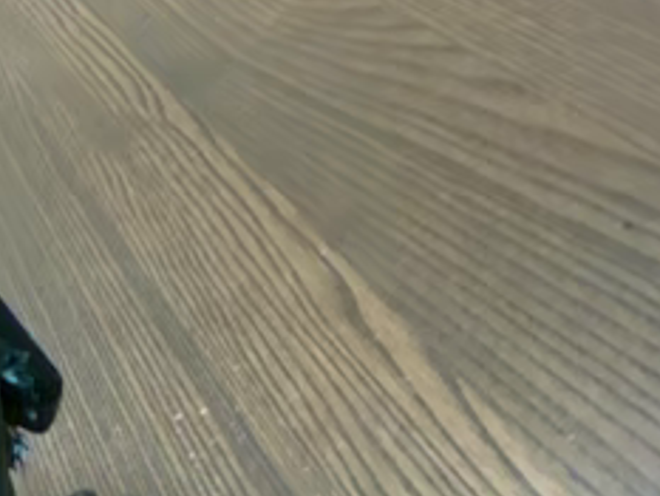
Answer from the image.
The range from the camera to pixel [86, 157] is 0.507 meters.
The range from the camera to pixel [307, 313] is 0.383 meters.
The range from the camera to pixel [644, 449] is 0.306 meters.
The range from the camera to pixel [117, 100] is 0.535 meters.
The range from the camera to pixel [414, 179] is 0.418 meters.
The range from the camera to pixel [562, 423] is 0.320 meters.
